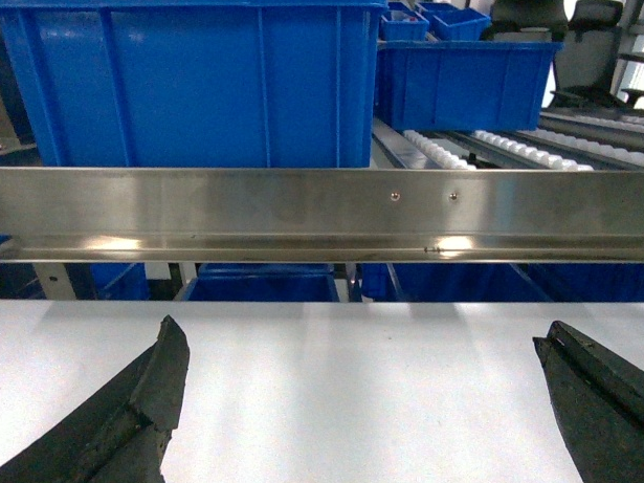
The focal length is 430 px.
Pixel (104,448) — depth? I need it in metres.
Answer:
about 0.067 meters
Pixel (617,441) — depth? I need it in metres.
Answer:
about 0.078 meters
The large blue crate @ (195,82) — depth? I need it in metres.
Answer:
about 0.381 meters
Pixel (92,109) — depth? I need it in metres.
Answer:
about 0.394 meters
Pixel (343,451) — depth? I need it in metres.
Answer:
about 0.352 meters
